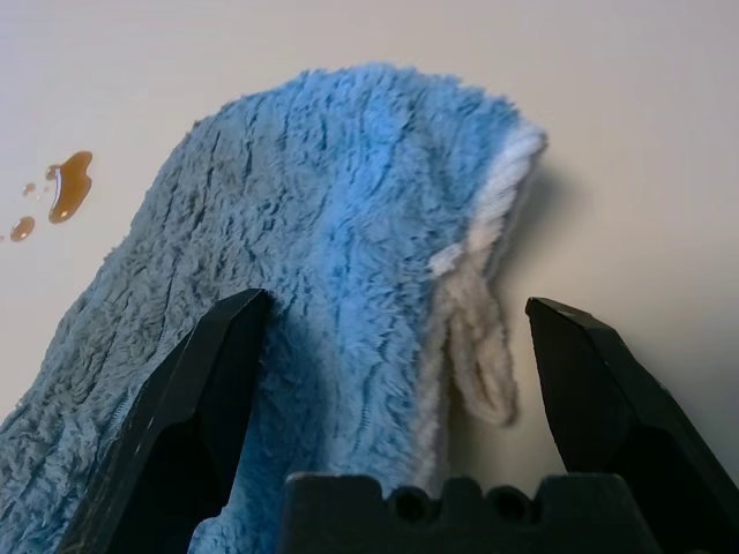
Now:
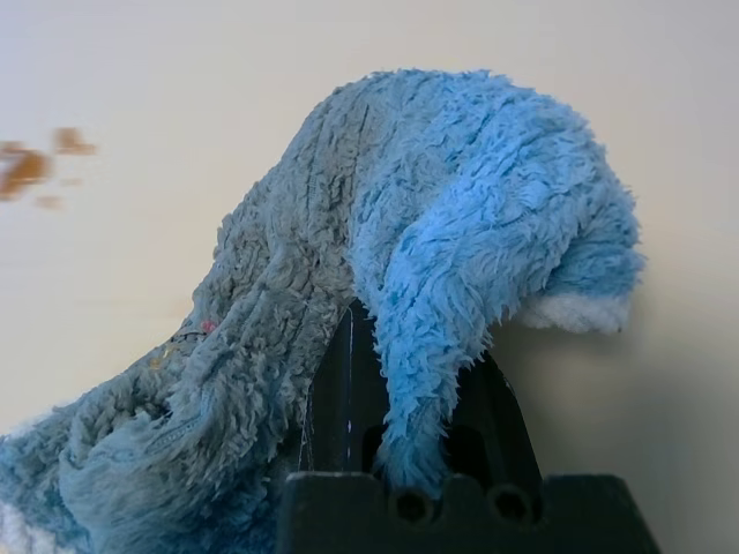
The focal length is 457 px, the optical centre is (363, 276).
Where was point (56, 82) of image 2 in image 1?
out of view
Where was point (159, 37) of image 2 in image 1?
out of view
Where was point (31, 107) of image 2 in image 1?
out of view
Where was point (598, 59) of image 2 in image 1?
out of view
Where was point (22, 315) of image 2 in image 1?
out of view
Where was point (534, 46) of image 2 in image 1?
out of view
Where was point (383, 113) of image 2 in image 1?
moved
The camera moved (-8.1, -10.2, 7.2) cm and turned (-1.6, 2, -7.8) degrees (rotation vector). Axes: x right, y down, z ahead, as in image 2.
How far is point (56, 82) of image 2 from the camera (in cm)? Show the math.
Same point in image 1: out of view, so can't triangulate
Depth ≈ 20.7 cm
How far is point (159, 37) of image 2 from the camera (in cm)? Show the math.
Same point in image 1: out of view, so can't triangulate
Depth ≈ 20.6 cm
